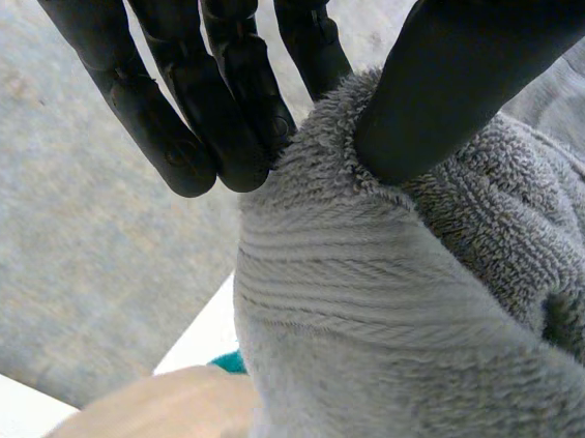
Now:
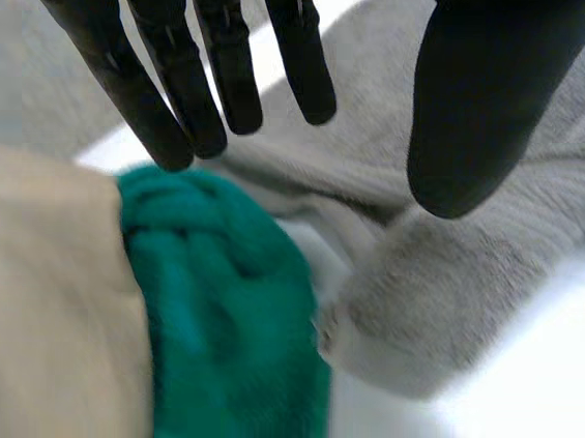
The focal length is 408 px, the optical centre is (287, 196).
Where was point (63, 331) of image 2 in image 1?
out of view
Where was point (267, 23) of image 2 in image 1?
hidden
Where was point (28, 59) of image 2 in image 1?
[154, 248]
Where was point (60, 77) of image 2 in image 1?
[178, 254]
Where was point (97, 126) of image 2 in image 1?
[211, 283]
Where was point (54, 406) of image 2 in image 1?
out of view
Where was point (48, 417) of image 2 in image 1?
out of view
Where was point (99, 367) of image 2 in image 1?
out of view
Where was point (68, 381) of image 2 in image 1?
out of view
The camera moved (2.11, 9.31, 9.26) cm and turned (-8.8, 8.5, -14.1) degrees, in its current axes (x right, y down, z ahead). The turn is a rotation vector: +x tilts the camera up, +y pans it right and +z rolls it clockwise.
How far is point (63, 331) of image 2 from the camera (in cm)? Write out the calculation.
In image 1: out of view, so can't triangulate
Depth ≈ 18.0 cm
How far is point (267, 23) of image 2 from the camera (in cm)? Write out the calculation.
In image 1: hidden, so can't triangulate
Depth ≈ 61.9 cm
